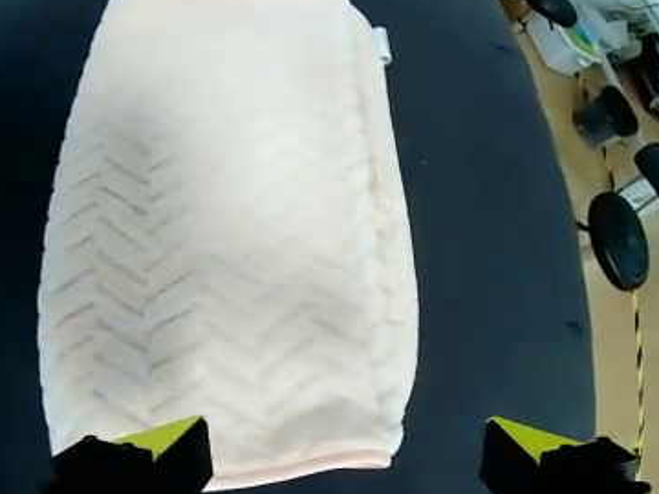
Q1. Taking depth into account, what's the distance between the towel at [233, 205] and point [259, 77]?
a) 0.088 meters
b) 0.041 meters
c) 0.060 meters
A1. a) 0.088 meters

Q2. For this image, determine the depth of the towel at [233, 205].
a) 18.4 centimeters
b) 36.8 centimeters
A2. a) 18.4 centimeters

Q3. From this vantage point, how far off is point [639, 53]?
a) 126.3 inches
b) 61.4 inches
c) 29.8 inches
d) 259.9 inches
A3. b) 61.4 inches

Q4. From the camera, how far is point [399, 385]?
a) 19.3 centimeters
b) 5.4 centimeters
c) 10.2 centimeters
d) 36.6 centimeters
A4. a) 19.3 centimeters

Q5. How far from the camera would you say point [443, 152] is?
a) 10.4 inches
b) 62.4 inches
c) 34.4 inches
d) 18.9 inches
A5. a) 10.4 inches

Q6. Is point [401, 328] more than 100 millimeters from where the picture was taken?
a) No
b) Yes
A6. b) Yes

